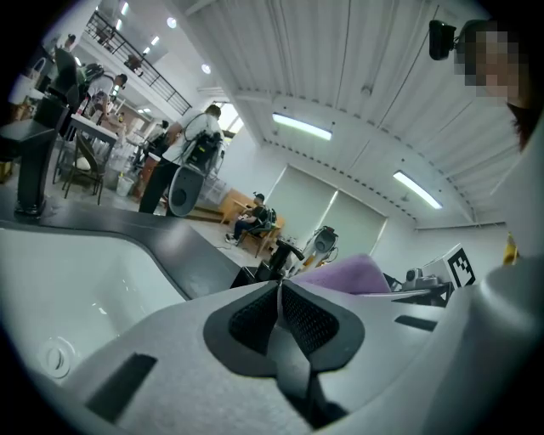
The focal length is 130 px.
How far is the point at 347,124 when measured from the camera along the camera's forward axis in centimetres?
174.6

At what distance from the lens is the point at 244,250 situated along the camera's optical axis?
2594 millimetres

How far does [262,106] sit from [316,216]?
127.98 inches

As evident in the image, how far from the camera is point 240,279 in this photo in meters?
0.208

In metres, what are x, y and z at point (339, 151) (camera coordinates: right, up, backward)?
(1.474, 1.555, -2.663)

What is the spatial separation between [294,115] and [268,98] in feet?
2.227

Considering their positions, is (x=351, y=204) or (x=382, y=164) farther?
(x=351, y=204)

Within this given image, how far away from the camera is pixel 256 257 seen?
259.7 centimetres

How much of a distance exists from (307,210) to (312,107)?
263.4cm

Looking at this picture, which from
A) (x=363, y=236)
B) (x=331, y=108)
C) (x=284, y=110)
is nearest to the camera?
(x=331, y=108)

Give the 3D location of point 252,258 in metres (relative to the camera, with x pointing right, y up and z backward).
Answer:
(-0.482, -0.804, -2.418)

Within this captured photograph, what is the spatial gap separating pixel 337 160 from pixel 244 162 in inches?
114.47

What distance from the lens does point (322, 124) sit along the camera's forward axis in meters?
2.172

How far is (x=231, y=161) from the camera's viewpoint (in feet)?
13.544

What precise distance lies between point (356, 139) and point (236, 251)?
124.34 inches

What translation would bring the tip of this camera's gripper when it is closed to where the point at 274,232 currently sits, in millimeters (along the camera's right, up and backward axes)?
(-81, -356, -3417)

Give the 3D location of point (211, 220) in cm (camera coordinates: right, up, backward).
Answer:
(-159.0, -7.1, -292.5)

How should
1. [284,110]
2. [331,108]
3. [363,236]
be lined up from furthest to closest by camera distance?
[363,236], [284,110], [331,108]

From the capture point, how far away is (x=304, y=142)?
308.8cm

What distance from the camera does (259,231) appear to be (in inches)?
98.51

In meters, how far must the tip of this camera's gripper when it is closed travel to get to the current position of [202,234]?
2.439

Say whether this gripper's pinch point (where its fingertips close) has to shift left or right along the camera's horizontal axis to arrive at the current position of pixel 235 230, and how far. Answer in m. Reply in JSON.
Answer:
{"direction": "left", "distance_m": 0.826}

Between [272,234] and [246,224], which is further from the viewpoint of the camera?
[272,234]

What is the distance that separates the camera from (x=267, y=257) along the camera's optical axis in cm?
296.9

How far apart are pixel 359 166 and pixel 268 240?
303.8cm

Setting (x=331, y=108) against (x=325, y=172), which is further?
(x=325, y=172)

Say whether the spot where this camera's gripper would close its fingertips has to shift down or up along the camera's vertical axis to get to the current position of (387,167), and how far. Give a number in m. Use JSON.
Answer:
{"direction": "up", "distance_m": 1.101}
